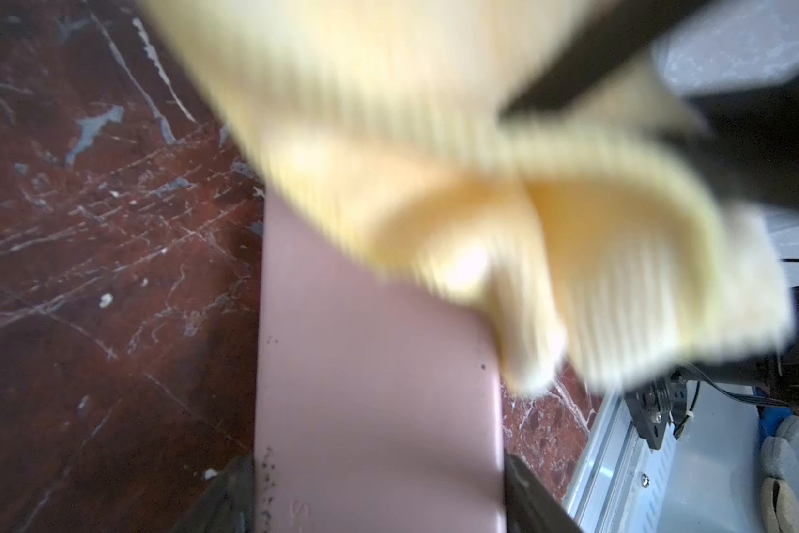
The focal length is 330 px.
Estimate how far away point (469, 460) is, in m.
0.084
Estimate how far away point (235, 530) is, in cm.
8.2
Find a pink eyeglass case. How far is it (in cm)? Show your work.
Location: (376, 428)
Edge pixels: (257, 386), (499, 391)
Size in pixels = sqrt((499 - 257)**2 + (391 - 386)**2) = 242 px
Physical size ~ 6.6 cm
Distance = focal length * physical size / size in pixels = 330 * 6.6 / 242 = 9.0 cm
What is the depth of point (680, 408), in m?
0.330
